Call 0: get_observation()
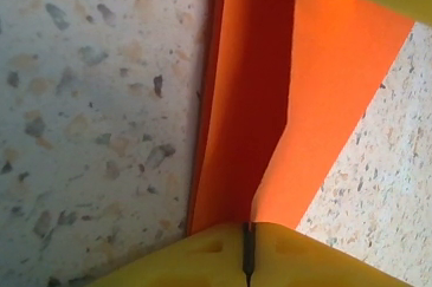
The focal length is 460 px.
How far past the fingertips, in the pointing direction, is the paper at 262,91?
0.7 centimetres
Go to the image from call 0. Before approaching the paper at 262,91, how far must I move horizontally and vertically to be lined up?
0.2 centimetres right and 3.2 centimetres up
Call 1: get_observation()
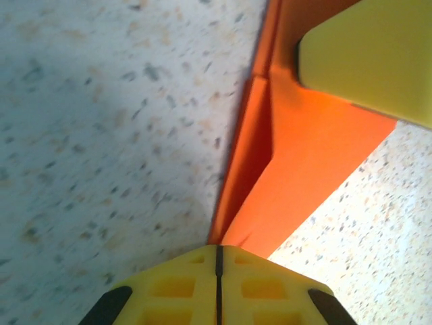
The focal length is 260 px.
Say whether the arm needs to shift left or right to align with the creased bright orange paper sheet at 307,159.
right
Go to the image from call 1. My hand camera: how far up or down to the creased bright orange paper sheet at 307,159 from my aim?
2.6 centimetres up
